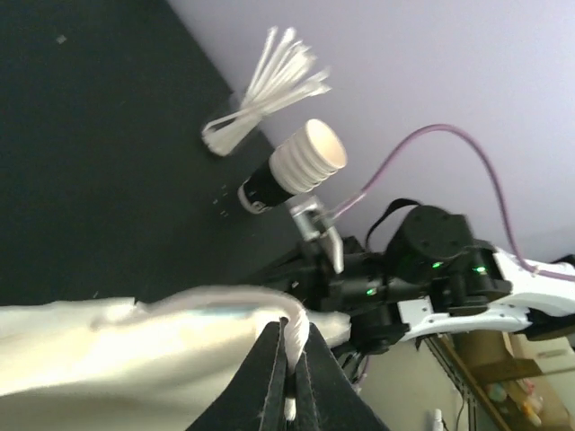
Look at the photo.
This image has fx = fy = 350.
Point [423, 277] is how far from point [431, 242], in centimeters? 4.1
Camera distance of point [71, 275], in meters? 0.365
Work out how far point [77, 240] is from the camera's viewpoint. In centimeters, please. 38.5
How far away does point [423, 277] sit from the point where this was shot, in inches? 13.2
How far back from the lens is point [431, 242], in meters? 0.313
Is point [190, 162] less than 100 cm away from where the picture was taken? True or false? true
